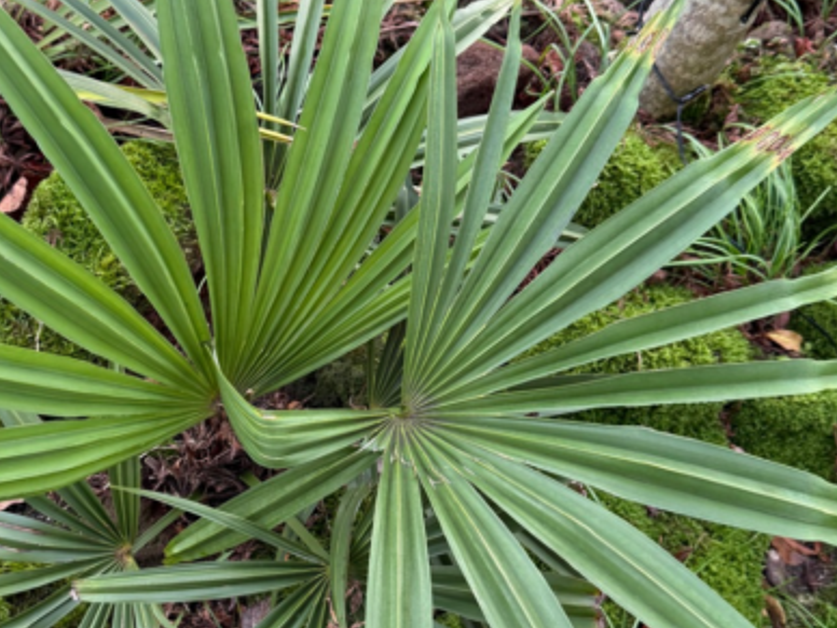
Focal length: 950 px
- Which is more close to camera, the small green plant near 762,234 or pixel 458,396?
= pixel 458,396
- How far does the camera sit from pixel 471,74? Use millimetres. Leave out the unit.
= 905
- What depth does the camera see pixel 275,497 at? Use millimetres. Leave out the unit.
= 540
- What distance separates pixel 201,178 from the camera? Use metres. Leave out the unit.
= 0.511
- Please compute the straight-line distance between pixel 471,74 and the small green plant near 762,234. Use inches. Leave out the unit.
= 12.1
